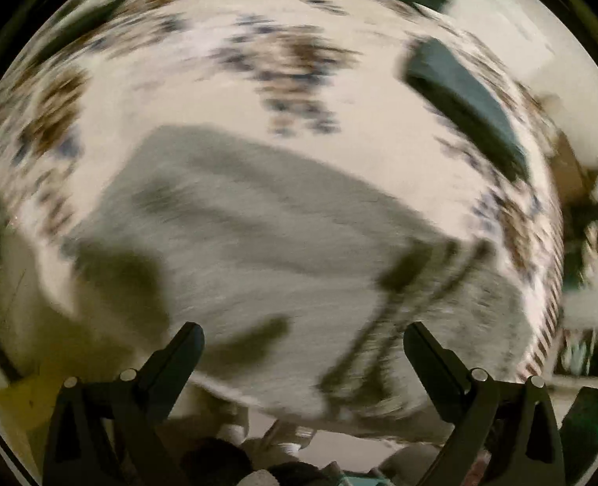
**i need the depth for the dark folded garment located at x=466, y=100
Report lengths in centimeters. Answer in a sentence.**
The estimated depth of the dark folded garment located at x=466, y=100 from the camera is 28.2 cm.

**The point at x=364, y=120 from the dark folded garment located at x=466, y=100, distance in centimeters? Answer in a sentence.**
The distance from the point at x=364, y=120 to the dark folded garment located at x=466, y=100 is 24.5 cm.

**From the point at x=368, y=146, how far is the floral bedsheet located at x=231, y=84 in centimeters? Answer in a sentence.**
A string stretched from the point at x=368, y=146 to the floral bedsheet located at x=231, y=84 would measure 16.0 cm.

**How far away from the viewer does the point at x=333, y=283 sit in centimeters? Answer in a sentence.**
The distance from the camera to the point at x=333, y=283 comes out to 19.9 cm.

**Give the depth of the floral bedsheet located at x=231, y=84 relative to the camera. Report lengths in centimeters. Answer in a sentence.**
Looking through the camera, the floral bedsheet located at x=231, y=84 is about 20.9 cm away.

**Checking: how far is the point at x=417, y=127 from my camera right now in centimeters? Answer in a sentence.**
The camera is separated from the point at x=417, y=127 by 25.4 cm.

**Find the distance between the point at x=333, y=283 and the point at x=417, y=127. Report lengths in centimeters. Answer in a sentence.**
A string stretched from the point at x=333, y=283 to the point at x=417, y=127 would measure 22.6 cm.

